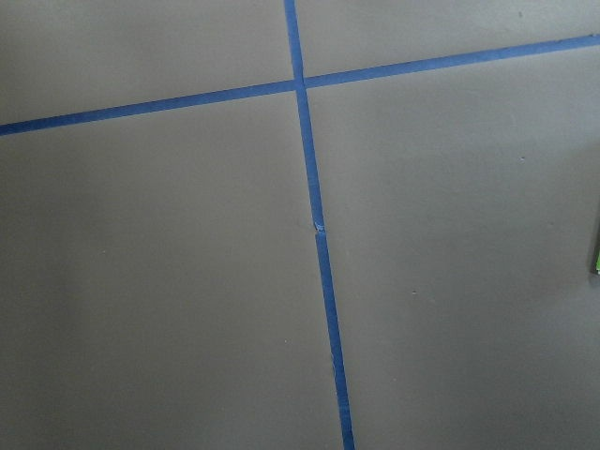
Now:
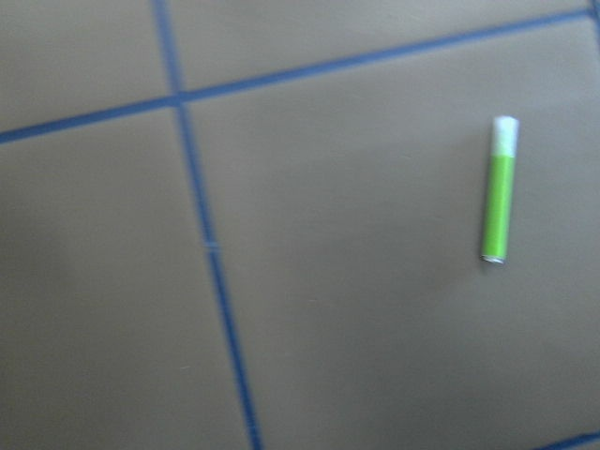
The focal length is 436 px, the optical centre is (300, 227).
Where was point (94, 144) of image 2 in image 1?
[218, 124]
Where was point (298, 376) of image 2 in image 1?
[393, 363]
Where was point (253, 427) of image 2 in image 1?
[345, 407]
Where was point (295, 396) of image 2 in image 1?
[388, 382]
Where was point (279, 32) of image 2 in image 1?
[403, 24]
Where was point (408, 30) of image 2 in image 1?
[534, 28]
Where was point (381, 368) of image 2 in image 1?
[476, 365]
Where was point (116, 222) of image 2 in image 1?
[233, 199]
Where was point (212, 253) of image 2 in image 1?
[320, 236]
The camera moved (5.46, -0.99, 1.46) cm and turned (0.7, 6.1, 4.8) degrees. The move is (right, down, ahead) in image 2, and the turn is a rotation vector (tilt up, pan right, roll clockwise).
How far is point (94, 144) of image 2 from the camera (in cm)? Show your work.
Match in image 1: (218, 124)
Lens distortion: small
With the camera's turn undone = (218, 124) rotated by (-0.7, -6.1, -4.8) degrees = (161, 136)
Disparity in x = 161 - 94 = 67 px
Pixels from centre = 161 - 300 = -139 px
Depth = (focal length * move right - pixels from centre * move ahead) / disparity = (436 * 5.46 - (-139) * 1.46) / 67 = (2380.56 - (-202.94)) / 67 = 2583.5 / 67 = 38.6 cm
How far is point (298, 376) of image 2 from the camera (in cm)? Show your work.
Match in image 1: (393, 363)
Lens distortion: small
With the camera's turn undone = (393, 363) rotated by (-0.7, -6.1, -4.8) degrees = (357, 360)
Disparity in x = 357 - 298 = 59 px
Pixels from centre = 357 - 300 = 57 px
Depth = (focal length * move right - pixels from centre * move ahead) / disparity = (436 * 5.46 - 57 * 1.46) / 59 = (2380.56 - 83.22) / 59 = 2297.34 / 59 = 38.9 cm
